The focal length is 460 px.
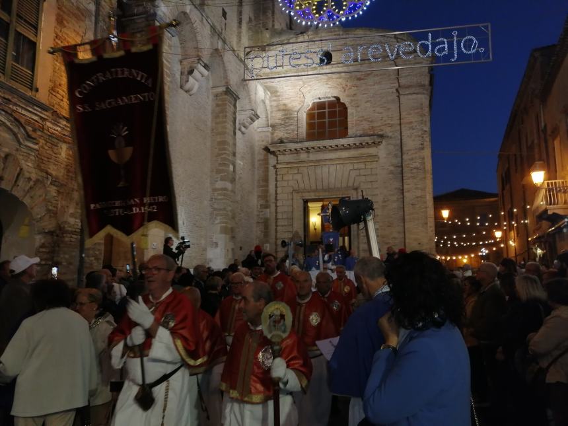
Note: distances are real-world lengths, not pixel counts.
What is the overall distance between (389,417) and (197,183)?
15140mm

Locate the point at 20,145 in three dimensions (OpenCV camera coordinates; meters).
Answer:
(-4.77, -1.22, 8.38)

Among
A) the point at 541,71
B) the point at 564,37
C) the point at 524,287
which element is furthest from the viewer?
the point at 541,71

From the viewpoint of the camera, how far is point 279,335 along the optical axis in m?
3.23

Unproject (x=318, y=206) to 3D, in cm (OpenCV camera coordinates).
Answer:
(165, -32, 2255)

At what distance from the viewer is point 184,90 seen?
15547 millimetres

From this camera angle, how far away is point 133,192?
531cm

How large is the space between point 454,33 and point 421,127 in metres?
6.36

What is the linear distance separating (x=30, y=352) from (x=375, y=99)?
19074mm

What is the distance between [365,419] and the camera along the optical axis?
251 centimetres

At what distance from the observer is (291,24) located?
90.3 feet

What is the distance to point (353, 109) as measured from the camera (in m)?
20.9

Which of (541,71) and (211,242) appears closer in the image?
(211,242)

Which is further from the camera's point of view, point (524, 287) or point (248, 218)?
point (248, 218)

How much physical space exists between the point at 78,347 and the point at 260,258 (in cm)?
1173

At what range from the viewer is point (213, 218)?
671 inches

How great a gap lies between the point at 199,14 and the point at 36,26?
784cm

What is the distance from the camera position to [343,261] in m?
14.1

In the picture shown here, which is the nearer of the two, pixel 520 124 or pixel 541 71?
pixel 541 71

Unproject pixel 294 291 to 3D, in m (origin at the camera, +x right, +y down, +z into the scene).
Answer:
(0.15, 1.12, 6.63)

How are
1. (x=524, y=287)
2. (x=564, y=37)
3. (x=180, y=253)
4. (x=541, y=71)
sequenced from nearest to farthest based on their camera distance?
(x=524, y=287) < (x=180, y=253) < (x=564, y=37) < (x=541, y=71)

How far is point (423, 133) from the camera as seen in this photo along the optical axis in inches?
773

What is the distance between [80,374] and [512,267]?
7.07m
